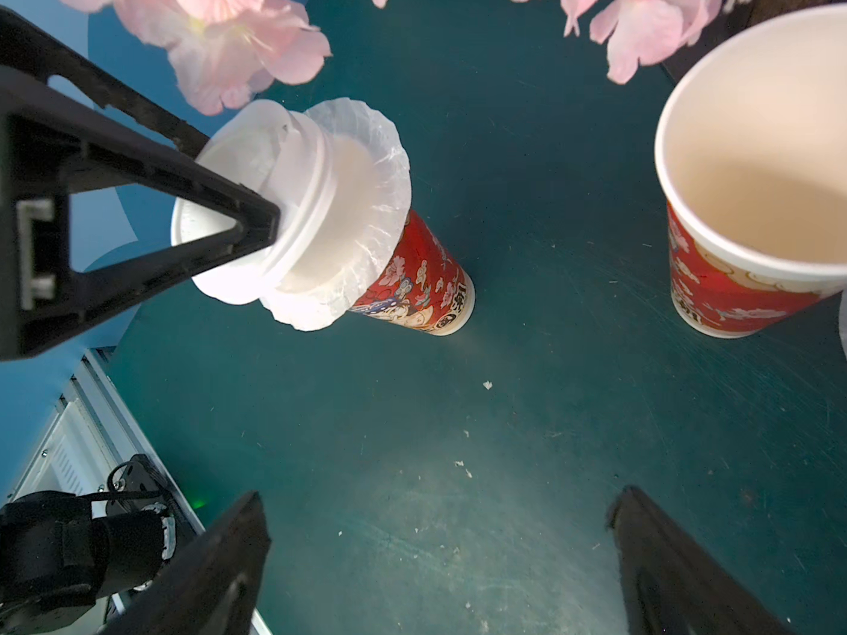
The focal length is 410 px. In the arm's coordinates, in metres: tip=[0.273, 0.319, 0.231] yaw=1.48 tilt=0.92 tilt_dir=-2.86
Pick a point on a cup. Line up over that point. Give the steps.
Cup: at (833, 131)
Going straight down, the gripper lands at: (567, 491)
Offset right in the image ~ 0.128 m
Offset up in the image ~ 0.120 m
Image right, in the arm's axes = (cos(yaw), sin(yaw)) = (cos(1.48), sin(1.48)) = (0.091, 0.996)
Image up, in the arm's axes = (-sin(yaw), cos(yaw)) = (-0.996, 0.091)
Move = offset right * image right + offset up * image up = 0.128 * (0.091, 0.996) + 0.120 * (-0.996, 0.091) = (-0.108, 0.138) m
New position = tip + move = (0.273, 0.319) + (-0.108, 0.138) = (0.165, 0.457) m
Distance to move = sqrt((-0.108)**2 + 0.138**2) = 0.175 m
Lined up already (within 0.02 m)? 0.175 >= 0.02, so no
